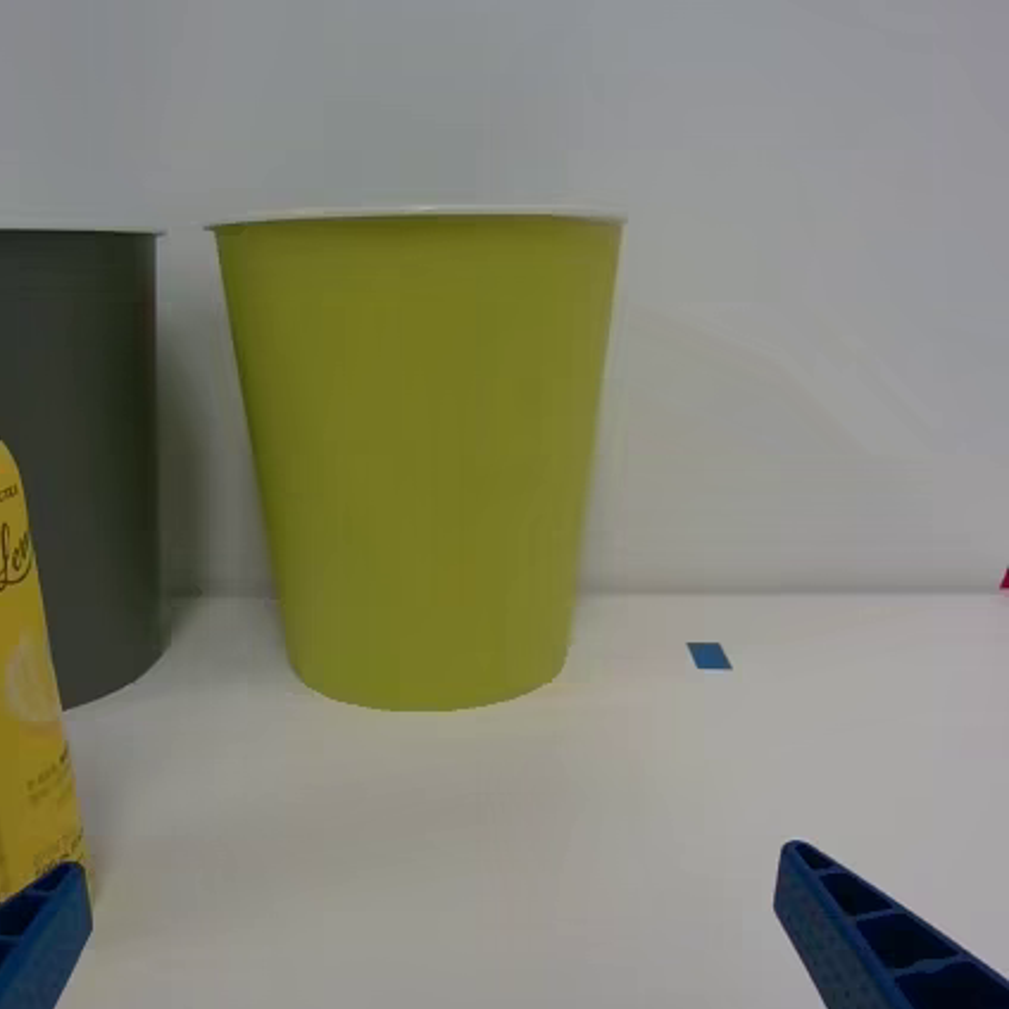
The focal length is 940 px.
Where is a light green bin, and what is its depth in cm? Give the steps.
Location: (424, 441)
Edge pixels: (417, 212), (417, 707)
Apparent span = 707 − 212 = 495 px
Real span ≈ 22.8 cm
Depth = focal length × real span ÷ apparent span = 940 × 22.8 ÷ 495 = 43.3 cm
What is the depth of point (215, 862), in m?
0.349
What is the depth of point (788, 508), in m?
0.608
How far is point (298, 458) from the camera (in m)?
0.434
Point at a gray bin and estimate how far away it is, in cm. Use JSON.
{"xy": [63, 351], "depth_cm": 41.1}
